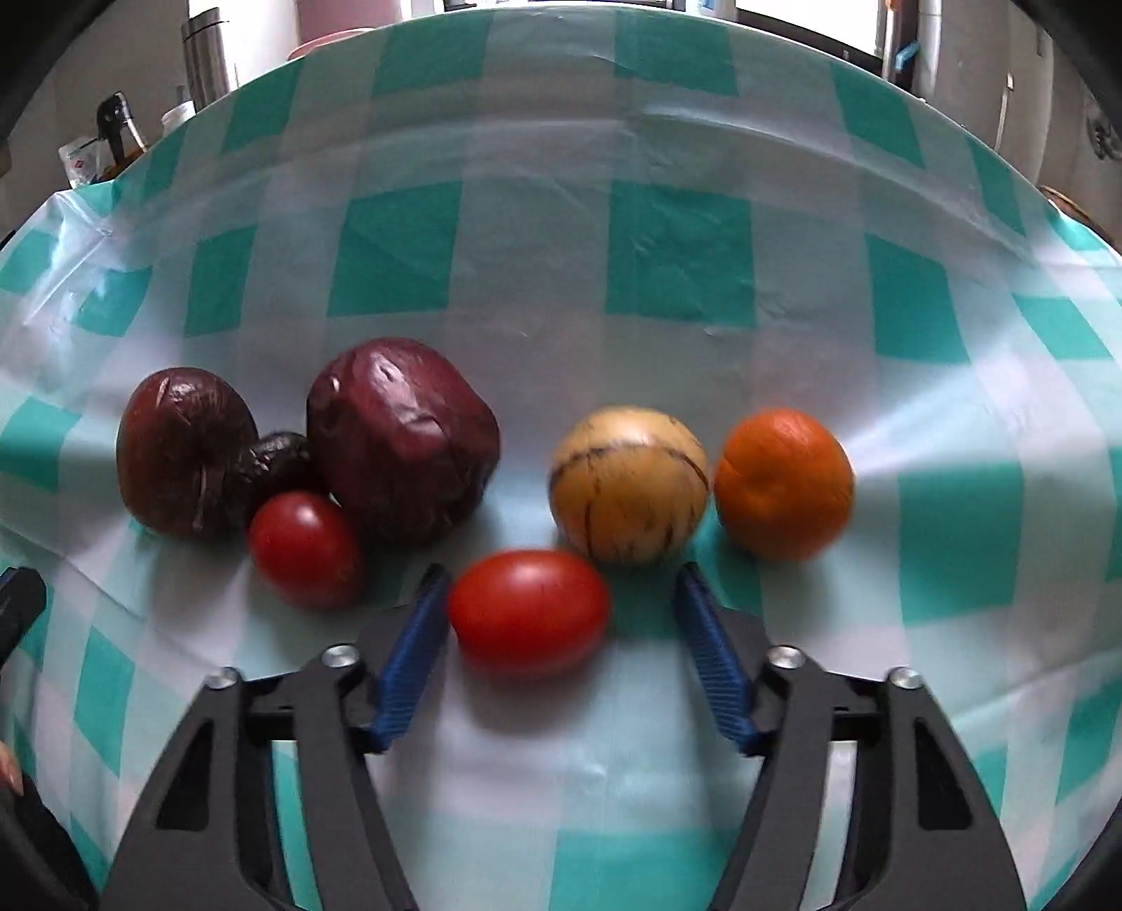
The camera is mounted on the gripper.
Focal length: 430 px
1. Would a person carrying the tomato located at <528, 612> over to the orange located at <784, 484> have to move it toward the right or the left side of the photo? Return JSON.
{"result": "right"}
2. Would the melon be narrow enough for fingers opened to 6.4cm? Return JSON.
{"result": true}
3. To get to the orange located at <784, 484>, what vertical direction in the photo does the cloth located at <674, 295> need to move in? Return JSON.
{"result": "down"}
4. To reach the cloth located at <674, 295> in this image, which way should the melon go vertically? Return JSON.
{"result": "up"}
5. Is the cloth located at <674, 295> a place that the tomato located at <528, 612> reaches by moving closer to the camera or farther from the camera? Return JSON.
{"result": "farther"}
